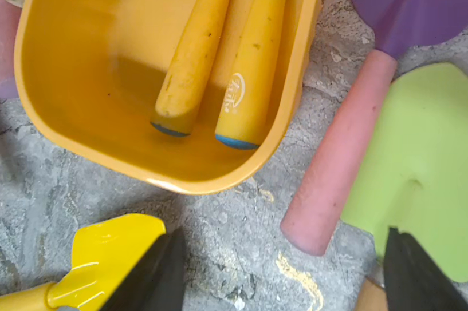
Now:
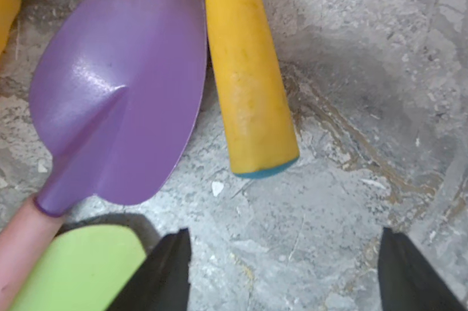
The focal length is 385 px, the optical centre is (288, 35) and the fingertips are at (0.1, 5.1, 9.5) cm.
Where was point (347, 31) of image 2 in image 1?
out of view
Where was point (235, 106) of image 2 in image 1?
out of view
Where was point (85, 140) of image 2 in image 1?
[402, 3]
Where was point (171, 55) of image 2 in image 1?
out of view
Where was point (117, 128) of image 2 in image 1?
out of view
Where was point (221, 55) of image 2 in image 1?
out of view
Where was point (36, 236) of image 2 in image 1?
[386, 69]
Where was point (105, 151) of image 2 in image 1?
[416, 9]
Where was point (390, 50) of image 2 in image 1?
out of view
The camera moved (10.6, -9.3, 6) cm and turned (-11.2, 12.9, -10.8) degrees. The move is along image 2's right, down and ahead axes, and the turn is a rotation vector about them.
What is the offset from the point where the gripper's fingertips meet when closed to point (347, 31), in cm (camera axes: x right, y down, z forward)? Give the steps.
Same point in image 1: out of view, so can't triangulate
Depth ≈ 16.3 cm
Right of the camera = (x - centre x) × depth / focal length = (347 - 288) × 16.3 / 385 = 2.5 cm
Down from the camera = (y - centre y) × depth / focal length = (31 - 35) × 16.3 / 385 = -0.2 cm
From the fingertips = (right, down, depth) - fingertips = (2.5, -0.2, 16.3) - (0.1, 5.1, 9.5) = (2.4, -5.3, 6.8) cm
Between the fingers? no
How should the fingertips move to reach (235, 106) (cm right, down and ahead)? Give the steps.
Same point in image 1: out of view, so can't triangulate
Depth ≈ 13.7 cm
Right of the camera = (x - centre x) × depth / focal length = (235 - 288) × 13.7 / 385 = -1.9 cm
Down from the camera = (y - centre y) × depth / focal length = (106 - 35) × 13.7 / 385 = 2.5 cm
From the fingertips = (right, down, depth) - fingertips = (-1.9, 2.5, 13.7) - (0.1, 5.1, 9.5) = (-2.0, -2.6, 4.2) cm
Between the fingers? no
